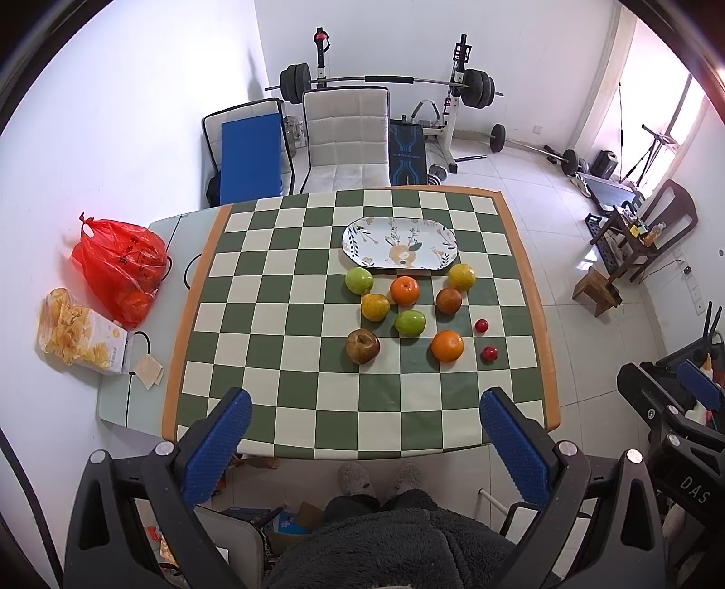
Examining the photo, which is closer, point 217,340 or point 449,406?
point 449,406

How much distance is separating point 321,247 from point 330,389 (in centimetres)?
34.3

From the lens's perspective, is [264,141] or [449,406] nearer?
[449,406]

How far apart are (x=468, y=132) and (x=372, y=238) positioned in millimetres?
2309

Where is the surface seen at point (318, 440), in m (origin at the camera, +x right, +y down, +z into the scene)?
(-0.085, 0.246, 0.471)

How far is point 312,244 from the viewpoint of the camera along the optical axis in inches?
26.45

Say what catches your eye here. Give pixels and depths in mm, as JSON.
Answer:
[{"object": "oval deer-print plate", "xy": [363, 236], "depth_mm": 667}, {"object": "yellow citrus", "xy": [461, 277], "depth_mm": 567}, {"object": "reddish-brown fruit", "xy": [449, 300], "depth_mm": 545}, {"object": "yellow pear", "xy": [375, 307], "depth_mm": 542}, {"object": "white chair", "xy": [347, 136], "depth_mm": 1156}, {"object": "desk", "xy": [213, 345], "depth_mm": 555}]

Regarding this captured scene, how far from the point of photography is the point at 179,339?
0.559m

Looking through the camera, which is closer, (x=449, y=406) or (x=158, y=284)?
(x=449, y=406)

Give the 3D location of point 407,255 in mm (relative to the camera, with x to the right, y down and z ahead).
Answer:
(102, -124, 643)

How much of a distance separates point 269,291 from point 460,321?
432mm

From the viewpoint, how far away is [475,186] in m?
1.846

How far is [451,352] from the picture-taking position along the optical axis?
19.95 inches

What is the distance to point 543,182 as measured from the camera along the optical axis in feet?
6.374

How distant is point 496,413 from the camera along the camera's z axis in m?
0.097

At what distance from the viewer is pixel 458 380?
0.517 meters

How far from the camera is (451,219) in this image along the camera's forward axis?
705 millimetres

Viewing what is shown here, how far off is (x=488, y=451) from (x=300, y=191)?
1520 mm
